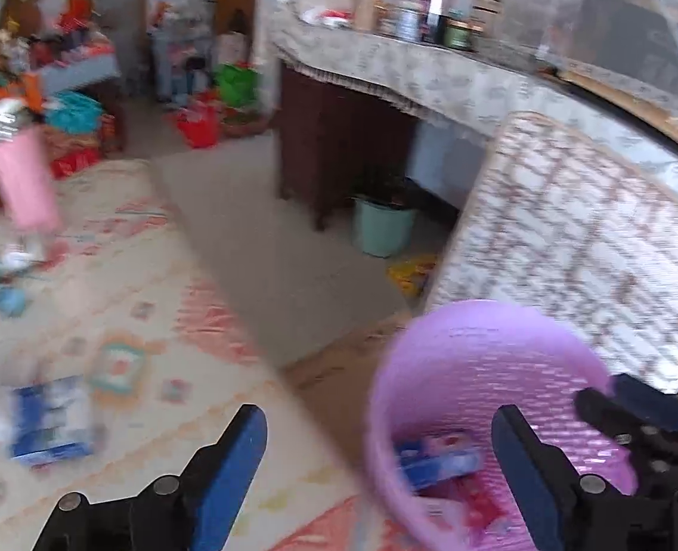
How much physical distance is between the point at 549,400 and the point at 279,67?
1521mm

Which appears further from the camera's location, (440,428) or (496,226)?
(496,226)

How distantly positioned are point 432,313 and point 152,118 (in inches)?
141.14

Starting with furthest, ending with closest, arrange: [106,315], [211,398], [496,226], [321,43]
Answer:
[321,43]
[496,226]
[106,315]
[211,398]

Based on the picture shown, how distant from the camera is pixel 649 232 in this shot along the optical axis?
31.9cm

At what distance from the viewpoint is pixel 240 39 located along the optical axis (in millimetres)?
2880

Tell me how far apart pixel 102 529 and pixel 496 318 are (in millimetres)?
298

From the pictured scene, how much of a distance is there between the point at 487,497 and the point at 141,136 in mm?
3272

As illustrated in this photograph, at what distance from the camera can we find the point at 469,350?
30.9cm

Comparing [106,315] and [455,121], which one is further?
[455,121]

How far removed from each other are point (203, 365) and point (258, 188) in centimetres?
178.7

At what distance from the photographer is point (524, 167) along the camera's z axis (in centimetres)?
43.6

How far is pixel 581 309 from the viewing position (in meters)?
0.409

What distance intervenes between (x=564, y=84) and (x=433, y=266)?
91.5 centimetres

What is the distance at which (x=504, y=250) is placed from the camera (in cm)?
49.0

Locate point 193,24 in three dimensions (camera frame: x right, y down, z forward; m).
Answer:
(-1.495, -2.489, 2.791)

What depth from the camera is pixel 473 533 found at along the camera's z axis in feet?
0.938

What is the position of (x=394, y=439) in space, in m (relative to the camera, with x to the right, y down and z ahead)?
(0.055, 0.168, 0.348)

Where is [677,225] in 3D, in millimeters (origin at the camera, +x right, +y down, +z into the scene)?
(392, -74, 292)

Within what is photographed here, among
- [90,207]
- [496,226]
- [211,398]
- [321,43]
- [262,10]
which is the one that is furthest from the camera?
[262,10]

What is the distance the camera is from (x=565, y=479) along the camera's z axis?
0.063m

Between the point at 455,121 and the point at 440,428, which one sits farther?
the point at 455,121

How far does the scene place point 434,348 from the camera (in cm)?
29.4
